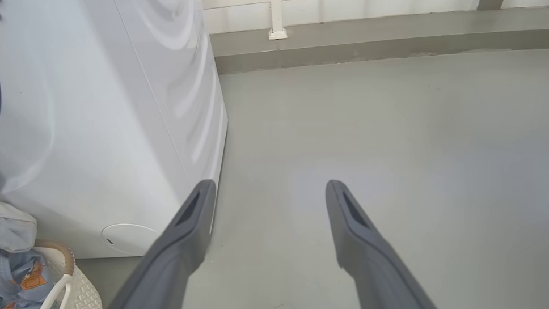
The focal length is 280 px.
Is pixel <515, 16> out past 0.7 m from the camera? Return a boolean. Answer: True
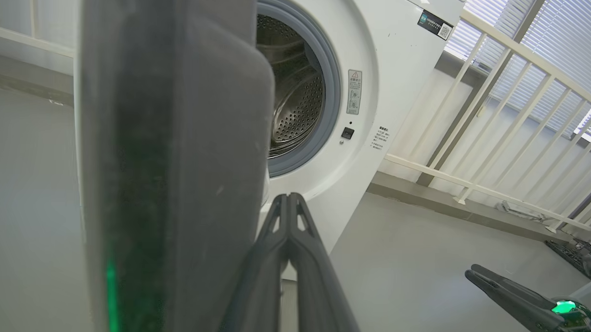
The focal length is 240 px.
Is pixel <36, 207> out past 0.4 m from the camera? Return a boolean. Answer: True
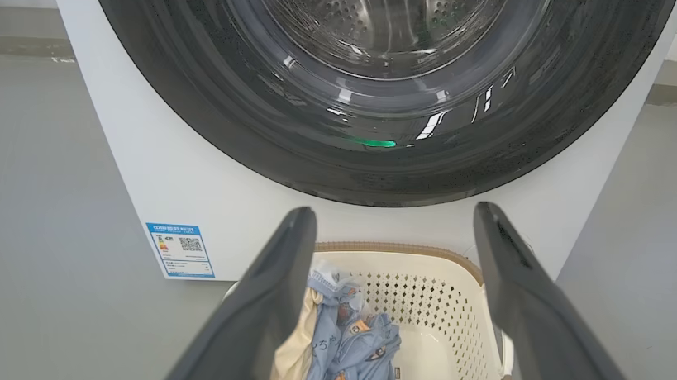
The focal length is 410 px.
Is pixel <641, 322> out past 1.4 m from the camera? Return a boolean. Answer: False
